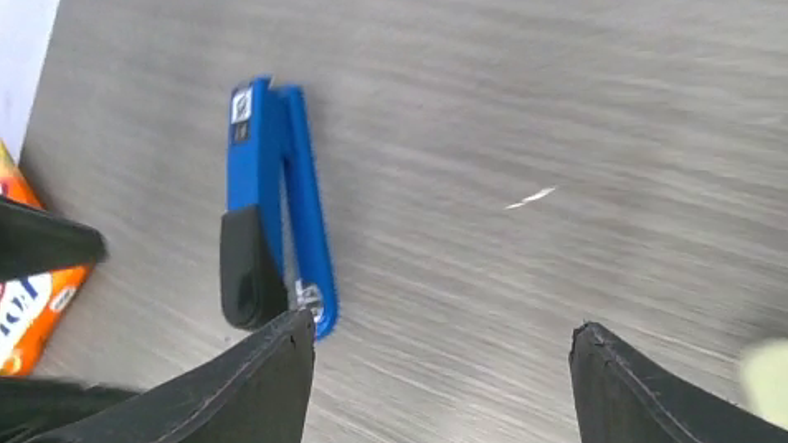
In this wrist-cam shot, is the stapler at pixel (271,152) right of the fingers?
(A) No
(B) Yes
=> A
The orange snack packet at pixel (10,318) closer than 300 millimetres to the fingertips?
(A) Yes
(B) No
=> B
Depth estimate for the stapler at pixel (271,152), please.
(A) 355 millimetres
(B) 144 millimetres
(C) 91 millimetres
(D) 226 millimetres
=> A
